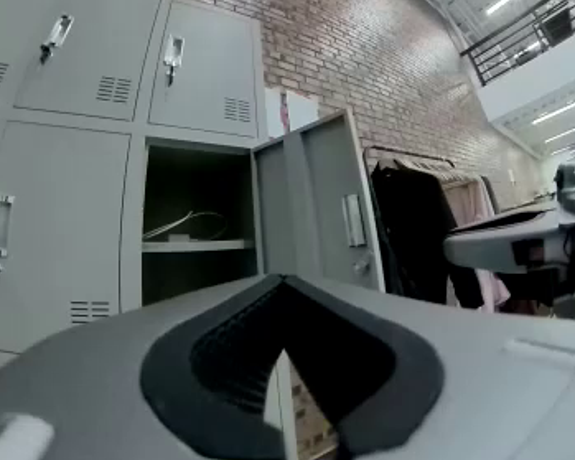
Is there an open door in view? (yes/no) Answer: Yes.
